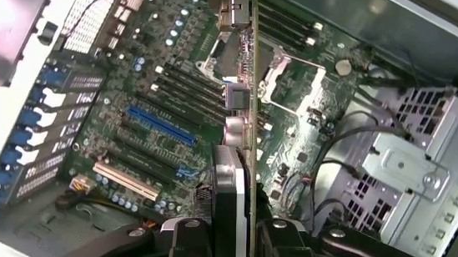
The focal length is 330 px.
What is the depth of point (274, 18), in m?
0.404
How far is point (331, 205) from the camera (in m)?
0.417
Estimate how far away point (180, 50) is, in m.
0.406
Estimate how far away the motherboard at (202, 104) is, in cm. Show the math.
Actual size ≈ 29.5 cm
Endpoints: (101, 53), (313, 161)
Size in pixels = sqrt((313 - 101)^2 + (161 - 53)^2) = 238 px
Depth = focal length * actual size / size in pixels = 330 * 29.5 / 238 = 40.9 cm
